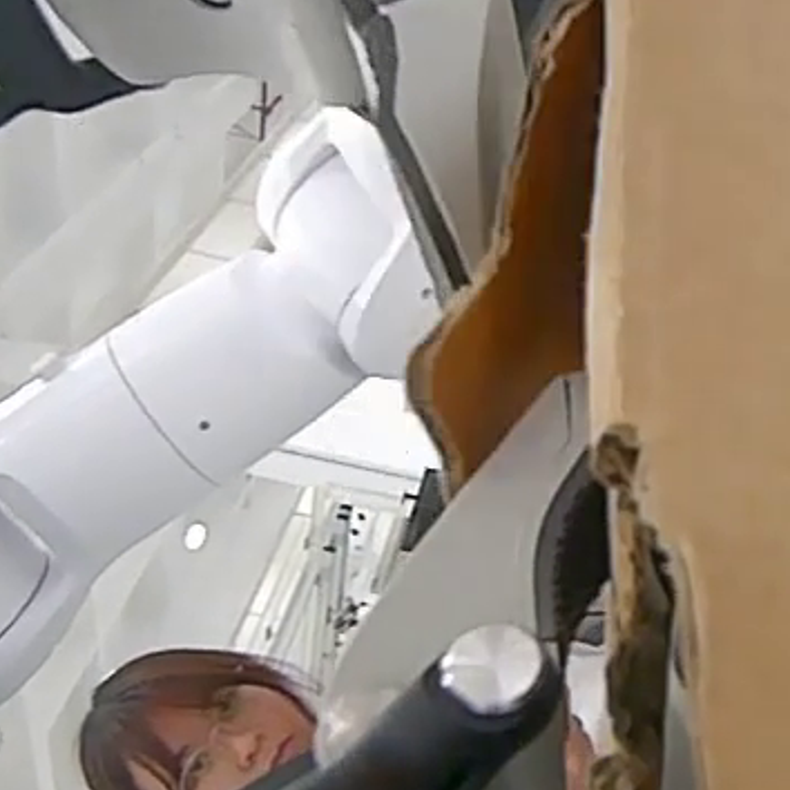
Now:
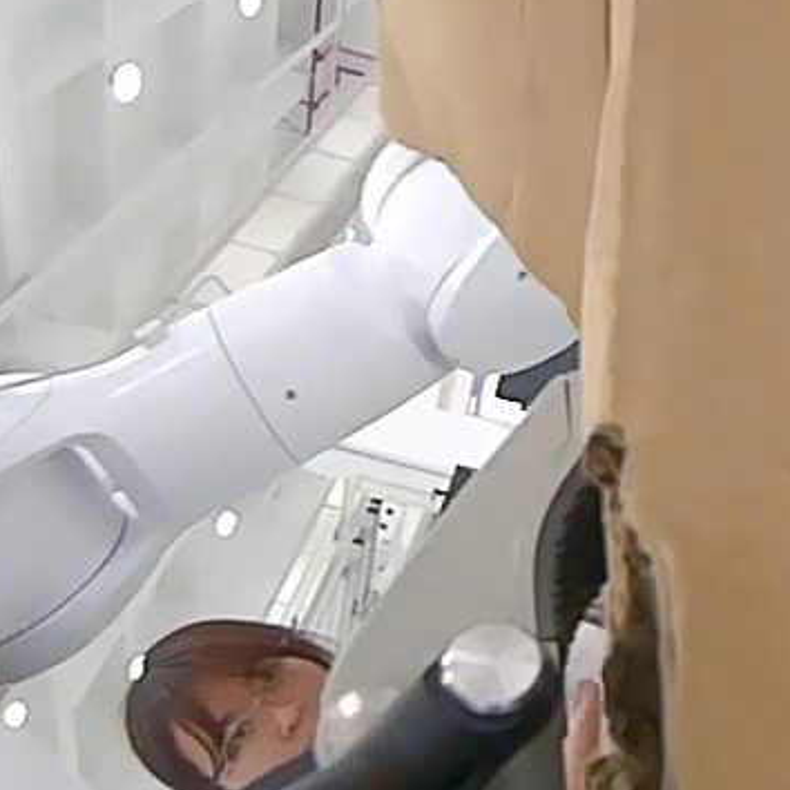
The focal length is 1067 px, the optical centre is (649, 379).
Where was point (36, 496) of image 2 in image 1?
out of view
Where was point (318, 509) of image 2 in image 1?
[287, 518]
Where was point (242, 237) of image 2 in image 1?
[199, 246]
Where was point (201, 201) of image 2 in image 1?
[156, 213]
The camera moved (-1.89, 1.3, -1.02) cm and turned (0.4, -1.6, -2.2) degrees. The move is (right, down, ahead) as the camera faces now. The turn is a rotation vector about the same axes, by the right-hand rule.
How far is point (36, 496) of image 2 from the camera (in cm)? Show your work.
Same point in image 1: out of view, so can't triangulate
Depth by eye ≈ 47.4 cm
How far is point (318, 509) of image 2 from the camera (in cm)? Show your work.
Same point in image 1: (287, 518)
Lens distortion: small
With the camera's turn undone = (287, 518) rotated by (-0.4, 1.6, 2.2) degrees = (314, 511)
Parallax in x = 314 - 318 = -4 px, too small to triangulate
Depth by eye ≈ 597.8 cm
